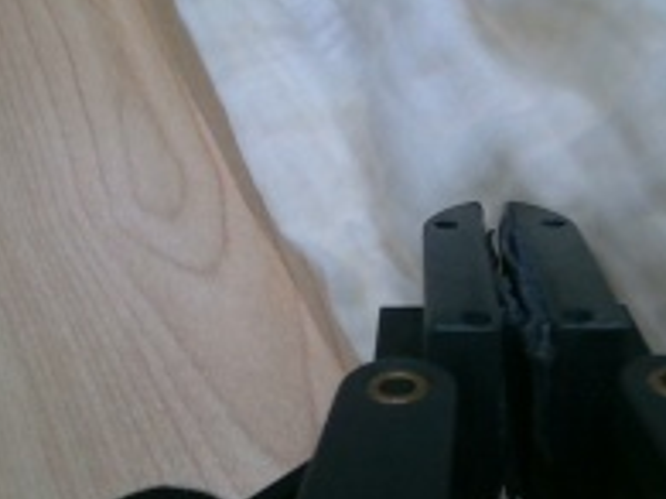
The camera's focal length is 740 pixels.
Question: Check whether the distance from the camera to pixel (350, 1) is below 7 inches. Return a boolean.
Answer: true

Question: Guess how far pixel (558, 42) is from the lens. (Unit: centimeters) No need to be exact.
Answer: Depth: 11 centimeters.

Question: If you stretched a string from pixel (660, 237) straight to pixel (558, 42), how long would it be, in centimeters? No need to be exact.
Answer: Approximately 3 centimeters.

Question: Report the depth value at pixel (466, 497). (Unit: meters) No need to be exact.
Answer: That's 0.08 meters.

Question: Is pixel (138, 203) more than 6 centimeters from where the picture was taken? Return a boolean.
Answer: true

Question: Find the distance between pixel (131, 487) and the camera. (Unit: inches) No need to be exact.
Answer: Estimated at 5 inches.

